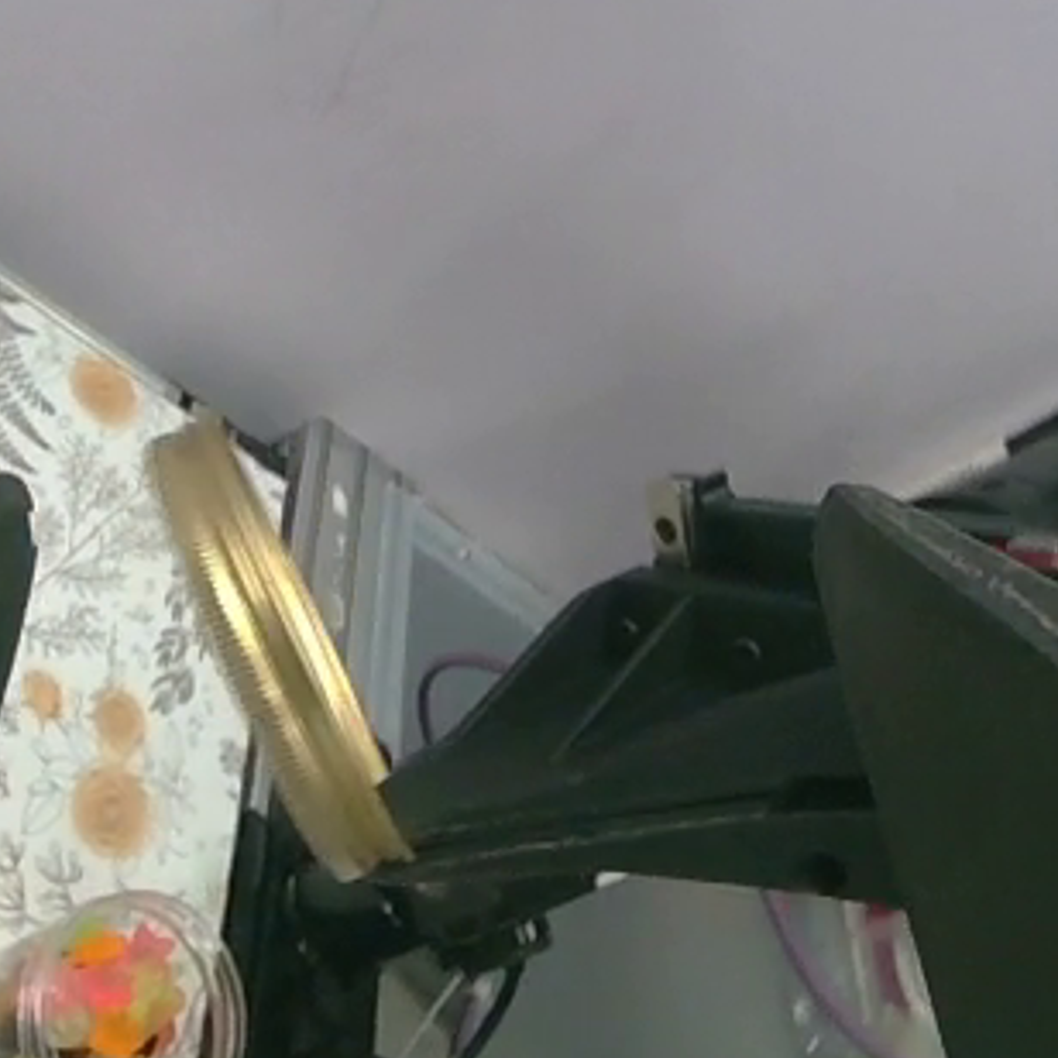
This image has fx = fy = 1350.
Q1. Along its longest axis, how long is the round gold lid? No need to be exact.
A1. About 8 centimetres.

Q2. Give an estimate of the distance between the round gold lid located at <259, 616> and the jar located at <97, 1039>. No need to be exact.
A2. About 33 centimetres.

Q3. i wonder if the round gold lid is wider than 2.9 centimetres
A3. No.

